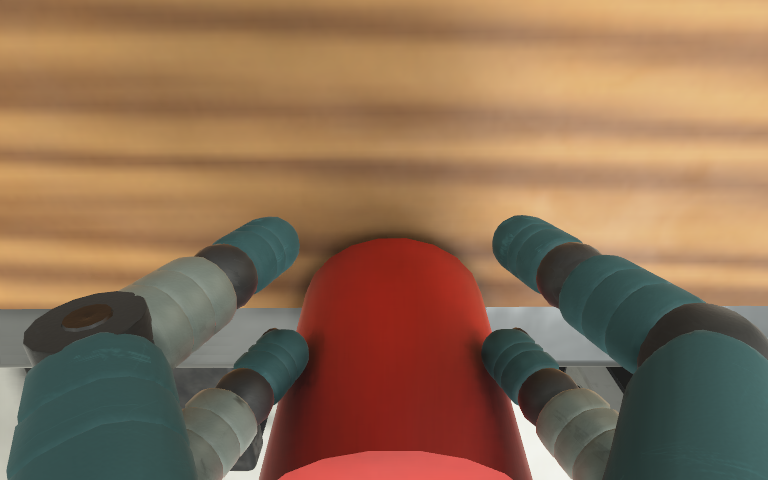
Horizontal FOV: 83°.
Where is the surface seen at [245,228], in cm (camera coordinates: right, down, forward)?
(-3.5, -0.3, 10.9)

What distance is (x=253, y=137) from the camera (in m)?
0.16

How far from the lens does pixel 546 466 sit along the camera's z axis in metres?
1.32

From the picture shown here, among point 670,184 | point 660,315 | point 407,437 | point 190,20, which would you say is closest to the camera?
point 660,315

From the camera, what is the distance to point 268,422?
4.138 feet

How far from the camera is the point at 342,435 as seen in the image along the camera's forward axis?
10.4cm

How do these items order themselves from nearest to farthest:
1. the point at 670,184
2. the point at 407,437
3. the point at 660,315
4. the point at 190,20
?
1. the point at 660,315
2. the point at 407,437
3. the point at 190,20
4. the point at 670,184

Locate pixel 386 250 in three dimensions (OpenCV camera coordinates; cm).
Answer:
(0.1, 0.4, 16.7)

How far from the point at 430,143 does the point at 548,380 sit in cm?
9.3

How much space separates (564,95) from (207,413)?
0.495ft

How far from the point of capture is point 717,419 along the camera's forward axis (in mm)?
50

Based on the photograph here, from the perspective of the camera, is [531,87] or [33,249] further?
[33,249]

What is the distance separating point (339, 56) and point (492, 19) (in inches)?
2.10

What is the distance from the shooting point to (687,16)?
0.474 feet

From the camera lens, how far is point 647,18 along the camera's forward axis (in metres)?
0.14

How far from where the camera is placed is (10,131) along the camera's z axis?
0.16 meters

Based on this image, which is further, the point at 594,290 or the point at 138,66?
the point at 138,66

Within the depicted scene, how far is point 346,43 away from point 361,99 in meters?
0.02

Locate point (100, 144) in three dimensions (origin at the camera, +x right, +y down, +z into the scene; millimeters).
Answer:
(-108, -36, 165)

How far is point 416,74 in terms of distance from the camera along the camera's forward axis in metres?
0.15

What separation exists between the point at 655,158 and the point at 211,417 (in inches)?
6.80

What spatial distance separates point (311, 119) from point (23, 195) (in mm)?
122

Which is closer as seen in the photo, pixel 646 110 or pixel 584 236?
pixel 646 110
